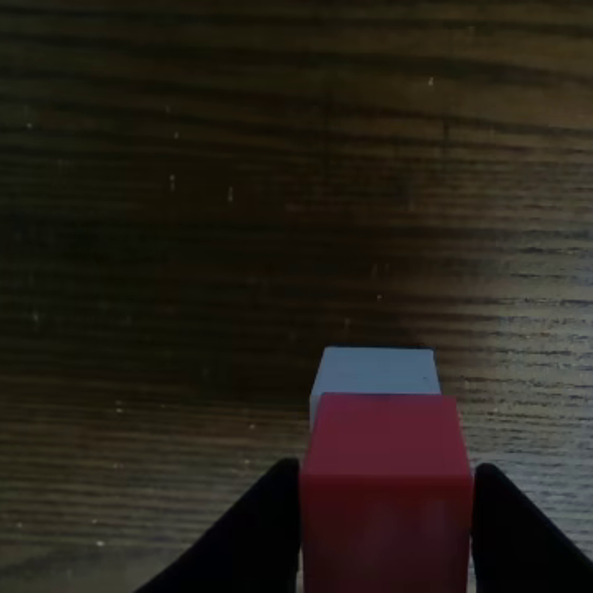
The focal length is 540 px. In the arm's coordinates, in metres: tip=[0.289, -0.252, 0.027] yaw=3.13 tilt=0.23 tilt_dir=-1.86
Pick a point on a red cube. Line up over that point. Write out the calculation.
Red cube: at (387, 514)
Where the gripper would land: (380, 495)
Offset right in the picture ≈ 0.001 m
Offset up in the picture ≈ 0.009 m, ignoring height (the point only appears below the landing spot because of the viewpoint)
Picture right, in the arm's axes = (cos(yaw), sin(yaw)) = (cos(3.13), sin(3.13)) = (-1.000, 0.012)
Picture up, in the arm's axes = (-sin(yaw), cos(yaw)) = (-0.012, -1.000)
Move = offset right × picture right + offset up × picture up = 0.001 × (-1.000, 0.012) + 0.009 × (-0.012, -1.000) = (-0.001, -0.009) m
New position = tip + move = (0.289, -0.252) + (-0.001, -0.009) = (0.288, -0.261) m
Distance to move = √((-0.001)² + (-0.009)²) = 0.009 m
Lined up to begin with (within 0.02 m)? 0.009 < 0.02, so yes
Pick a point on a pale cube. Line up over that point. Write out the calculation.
Pale cube: at (378, 371)
Where the gripper would land: (380, 495)
Offset right in the picture ≈ -0.001 m
Offset up in the picture ≈ 0.015 m
Picture right, in the arm's axes = (cos(yaw), sin(yaw)) = (cos(3.13), sin(3.13)) = (-1.000, 0.012)
Picture up, in the arm's axes = (-sin(yaw), cos(yaw)) = (-0.012, -1.000)
Move = offset right × picture right + offset up × picture up = -0.001 × (-1.000, 0.012) + 0.015 × (-0.012, -1.000) = (0.001, -0.015) m
New position = tip + move = (0.289, -0.252) + (0.001, -0.015) = (0.290, -0.267) m
Distance to move = √(0.001² + (-0.015)²) = 0.015 m
Lined up to begin with (within 0.02 m)? 0.015 < 0.02, so yes
